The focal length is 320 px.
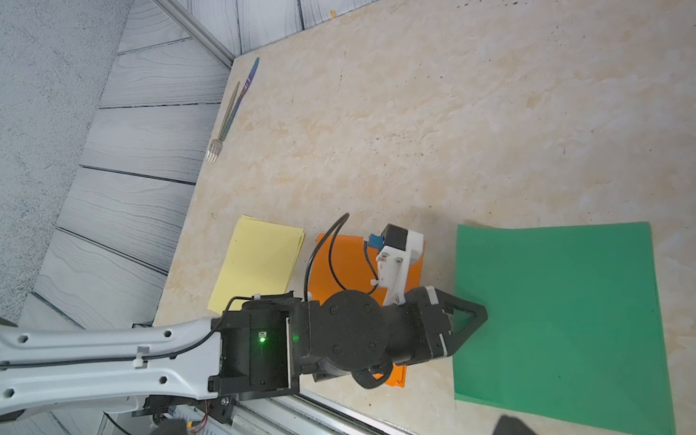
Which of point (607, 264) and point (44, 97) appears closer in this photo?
point (607, 264)

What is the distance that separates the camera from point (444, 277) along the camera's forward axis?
0.41m

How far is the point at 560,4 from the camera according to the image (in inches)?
17.59

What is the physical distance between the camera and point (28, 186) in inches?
24.37

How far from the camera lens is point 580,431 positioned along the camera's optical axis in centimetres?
30.1

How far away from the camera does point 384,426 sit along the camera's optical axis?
1.314 ft

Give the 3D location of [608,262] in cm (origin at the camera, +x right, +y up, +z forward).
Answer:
(27.0, -4.4, 33.2)

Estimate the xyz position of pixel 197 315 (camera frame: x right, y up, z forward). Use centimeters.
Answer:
(-30.9, -19.0, 63.9)

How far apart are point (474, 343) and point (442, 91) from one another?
342 millimetres

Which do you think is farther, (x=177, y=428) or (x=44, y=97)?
(x=44, y=97)

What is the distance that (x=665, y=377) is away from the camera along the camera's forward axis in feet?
0.93

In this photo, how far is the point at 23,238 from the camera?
24.16 inches

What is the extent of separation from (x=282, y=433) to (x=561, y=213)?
1.547 feet

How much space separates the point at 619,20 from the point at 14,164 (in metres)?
0.99

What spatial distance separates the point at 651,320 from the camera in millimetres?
302

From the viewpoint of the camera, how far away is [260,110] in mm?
733

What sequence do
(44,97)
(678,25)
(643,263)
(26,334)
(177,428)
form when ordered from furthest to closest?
1. (44,97)
2. (678,25)
3. (643,263)
4. (26,334)
5. (177,428)

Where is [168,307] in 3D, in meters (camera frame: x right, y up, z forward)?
(-0.403, -0.190, 0.698)

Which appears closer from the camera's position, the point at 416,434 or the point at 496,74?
the point at 416,434

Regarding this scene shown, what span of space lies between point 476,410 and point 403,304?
154mm

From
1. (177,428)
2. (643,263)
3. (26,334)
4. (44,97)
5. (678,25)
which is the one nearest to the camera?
(177,428)

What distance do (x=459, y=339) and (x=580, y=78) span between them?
1.102 ft

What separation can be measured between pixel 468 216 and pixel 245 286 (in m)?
0.41
